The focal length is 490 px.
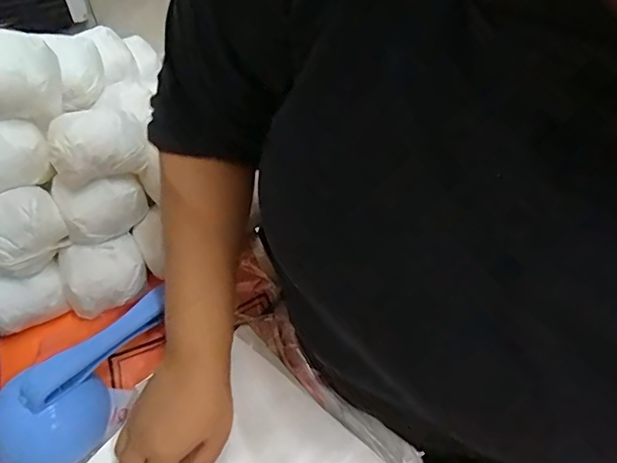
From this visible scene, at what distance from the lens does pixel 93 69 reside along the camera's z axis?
1.587 ft

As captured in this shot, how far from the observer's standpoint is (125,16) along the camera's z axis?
1848 mm

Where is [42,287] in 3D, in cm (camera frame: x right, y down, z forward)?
(-25.3, 5.3, 44.4)

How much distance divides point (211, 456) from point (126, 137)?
28.4 cm

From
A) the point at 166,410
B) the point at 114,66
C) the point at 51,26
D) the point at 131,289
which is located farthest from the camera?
the point at 51,26

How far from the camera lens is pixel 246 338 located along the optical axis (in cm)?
46.4

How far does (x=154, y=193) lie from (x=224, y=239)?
15.1 centimetres

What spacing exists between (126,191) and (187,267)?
0.131 meters

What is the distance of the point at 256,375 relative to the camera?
456 millimetres

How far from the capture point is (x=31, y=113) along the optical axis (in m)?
0.424

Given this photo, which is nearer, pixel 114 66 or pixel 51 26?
pixel 114 66

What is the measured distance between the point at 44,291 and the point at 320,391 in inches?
10.94

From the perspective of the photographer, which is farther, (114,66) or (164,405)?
(114,66)

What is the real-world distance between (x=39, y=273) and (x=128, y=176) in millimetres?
124

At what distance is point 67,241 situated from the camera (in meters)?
0.450

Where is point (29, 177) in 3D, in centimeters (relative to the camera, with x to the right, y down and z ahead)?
(-26.3, -5.1, 43.9)

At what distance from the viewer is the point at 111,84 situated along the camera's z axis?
521 millimetres

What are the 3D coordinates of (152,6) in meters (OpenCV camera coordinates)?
(-0.612, -0.878, 1.863)

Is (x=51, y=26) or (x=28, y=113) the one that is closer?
(x=28, y=113)

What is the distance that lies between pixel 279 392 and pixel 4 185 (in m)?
0.316

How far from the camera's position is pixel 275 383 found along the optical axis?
1.498 ft

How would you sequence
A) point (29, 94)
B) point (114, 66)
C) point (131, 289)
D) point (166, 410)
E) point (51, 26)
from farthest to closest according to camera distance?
point (51, 26)
point (114, 66)
point (131, 289)
point (29, 94)
point (166, 410)

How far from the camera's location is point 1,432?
1.268 feet
